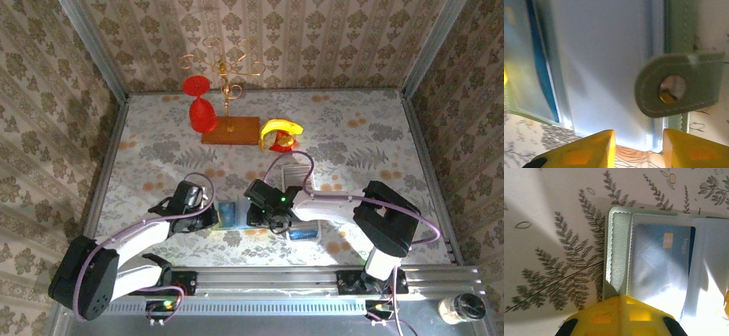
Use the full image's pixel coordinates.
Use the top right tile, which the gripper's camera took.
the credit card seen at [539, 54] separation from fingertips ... 8.5 cm.
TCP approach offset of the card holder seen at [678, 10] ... 1.5 cm.
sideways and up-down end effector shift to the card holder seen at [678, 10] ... 1.8 cm right, 6.4 cm up.
